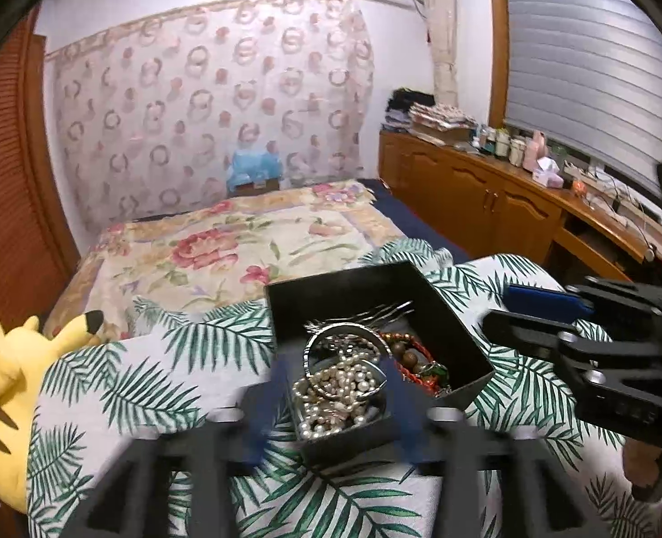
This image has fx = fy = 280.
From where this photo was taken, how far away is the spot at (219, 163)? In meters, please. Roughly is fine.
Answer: Around 1.75m
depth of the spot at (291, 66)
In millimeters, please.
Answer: Around 1530mm
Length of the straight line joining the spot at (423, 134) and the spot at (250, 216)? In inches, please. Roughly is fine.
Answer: Around 49in
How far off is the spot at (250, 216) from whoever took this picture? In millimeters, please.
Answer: Around 1142mm
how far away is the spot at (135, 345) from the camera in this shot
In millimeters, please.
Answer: Around 226mm
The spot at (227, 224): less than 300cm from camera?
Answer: Yes
